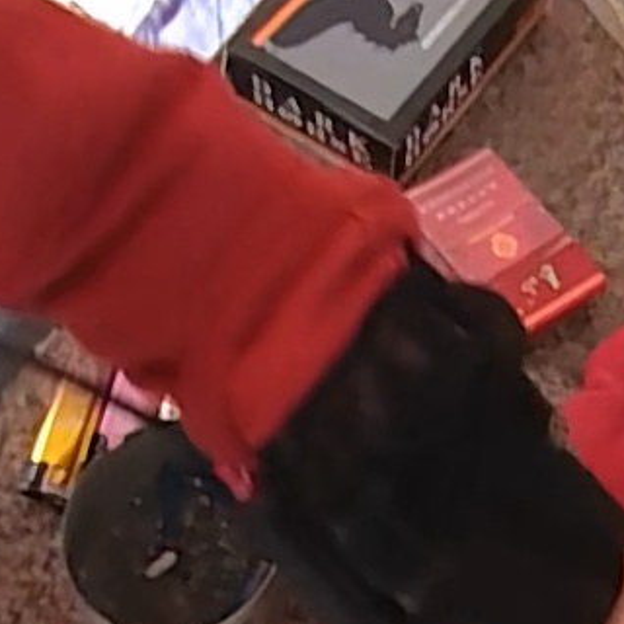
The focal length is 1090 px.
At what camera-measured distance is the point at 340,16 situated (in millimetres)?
531

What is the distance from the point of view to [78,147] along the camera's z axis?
30.7cm

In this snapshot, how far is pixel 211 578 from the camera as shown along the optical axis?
0.457 metres

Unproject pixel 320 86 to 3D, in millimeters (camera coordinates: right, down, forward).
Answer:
(4, -107, 510)

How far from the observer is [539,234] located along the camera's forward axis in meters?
0.498

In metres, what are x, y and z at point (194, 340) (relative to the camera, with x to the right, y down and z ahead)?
(-0.033, 0.007, 0.315)

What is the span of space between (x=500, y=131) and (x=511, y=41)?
0.051 metres

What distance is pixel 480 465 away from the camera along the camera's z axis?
0.296m

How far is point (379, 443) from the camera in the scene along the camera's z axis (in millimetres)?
305

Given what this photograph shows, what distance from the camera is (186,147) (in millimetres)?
320

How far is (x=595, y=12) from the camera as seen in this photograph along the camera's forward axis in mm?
589

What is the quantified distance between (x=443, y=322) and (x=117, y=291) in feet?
0.316

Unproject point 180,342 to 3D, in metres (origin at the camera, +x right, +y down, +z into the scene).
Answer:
(-0.037, 0.008, 0.317)

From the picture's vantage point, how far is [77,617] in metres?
0.454

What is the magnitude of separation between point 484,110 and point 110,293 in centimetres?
30.6
